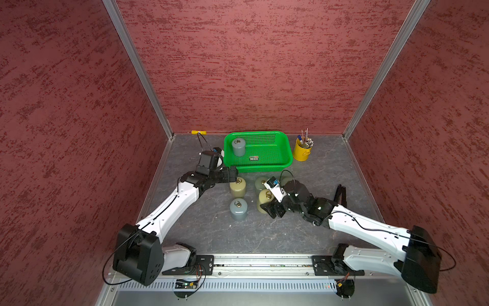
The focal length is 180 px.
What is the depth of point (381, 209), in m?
0.953
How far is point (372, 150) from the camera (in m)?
1.017
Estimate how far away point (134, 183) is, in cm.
89.5
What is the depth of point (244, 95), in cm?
103.8
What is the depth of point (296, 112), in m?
1.130
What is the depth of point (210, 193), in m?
0.962
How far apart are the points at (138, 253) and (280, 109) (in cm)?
96.2
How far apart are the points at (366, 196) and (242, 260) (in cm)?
71.1
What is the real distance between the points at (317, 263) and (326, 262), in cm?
3.5
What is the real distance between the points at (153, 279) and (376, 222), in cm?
57.4
